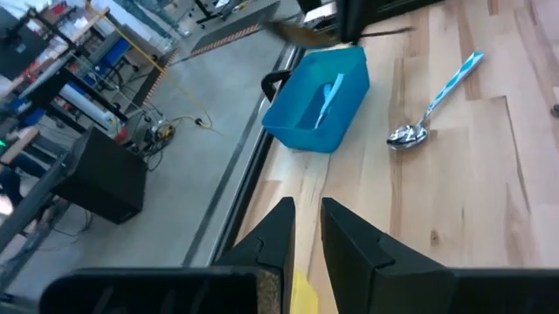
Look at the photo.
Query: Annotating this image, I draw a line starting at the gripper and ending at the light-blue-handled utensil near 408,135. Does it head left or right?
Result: Right.
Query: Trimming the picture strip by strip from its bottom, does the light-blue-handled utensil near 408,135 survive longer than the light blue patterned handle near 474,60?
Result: No.
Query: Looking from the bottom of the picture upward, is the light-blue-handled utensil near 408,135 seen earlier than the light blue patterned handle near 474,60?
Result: Yes.
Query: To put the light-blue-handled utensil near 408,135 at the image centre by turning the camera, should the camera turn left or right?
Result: Right.
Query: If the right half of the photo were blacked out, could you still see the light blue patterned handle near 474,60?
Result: No.
